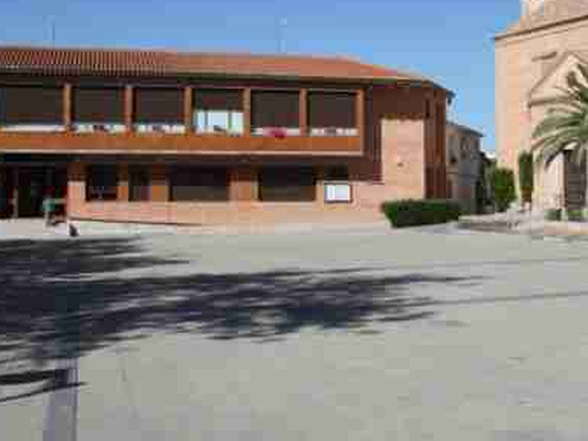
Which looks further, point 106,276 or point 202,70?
point 202,70

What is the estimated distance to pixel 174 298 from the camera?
14.6m

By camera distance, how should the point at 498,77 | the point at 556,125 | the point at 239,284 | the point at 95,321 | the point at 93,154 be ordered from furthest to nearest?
the point at 498,77 > the point at 93,154 > the point at 556,125 > the point at 239,284 > the point at 95,321

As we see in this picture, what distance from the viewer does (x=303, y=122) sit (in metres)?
42.0

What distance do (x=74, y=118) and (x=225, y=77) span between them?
6572mm

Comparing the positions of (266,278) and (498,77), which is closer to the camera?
(266,278)

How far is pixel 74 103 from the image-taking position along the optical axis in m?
40.2

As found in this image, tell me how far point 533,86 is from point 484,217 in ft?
23.9

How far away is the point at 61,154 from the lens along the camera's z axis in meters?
39.8

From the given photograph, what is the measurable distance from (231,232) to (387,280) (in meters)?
22.5

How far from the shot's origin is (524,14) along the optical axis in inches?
2157

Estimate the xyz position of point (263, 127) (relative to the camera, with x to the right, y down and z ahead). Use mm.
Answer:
(-1359, -4182, 41989)

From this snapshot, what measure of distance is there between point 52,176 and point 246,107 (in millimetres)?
8755

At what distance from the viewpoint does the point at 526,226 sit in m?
33.8

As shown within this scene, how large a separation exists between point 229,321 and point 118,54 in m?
33.0

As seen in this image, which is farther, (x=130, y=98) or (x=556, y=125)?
(x=130, y=98)

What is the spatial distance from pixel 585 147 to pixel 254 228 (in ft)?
49.8

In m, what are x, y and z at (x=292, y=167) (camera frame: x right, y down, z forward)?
(-0.06, -2.43, 42.46)

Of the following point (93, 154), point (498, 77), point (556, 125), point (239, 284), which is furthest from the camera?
point (498, 77)

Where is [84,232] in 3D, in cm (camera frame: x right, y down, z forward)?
(-847, 46, 3902)

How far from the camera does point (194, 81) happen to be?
1612 inches

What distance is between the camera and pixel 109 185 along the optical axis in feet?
134

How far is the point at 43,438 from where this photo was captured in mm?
6411
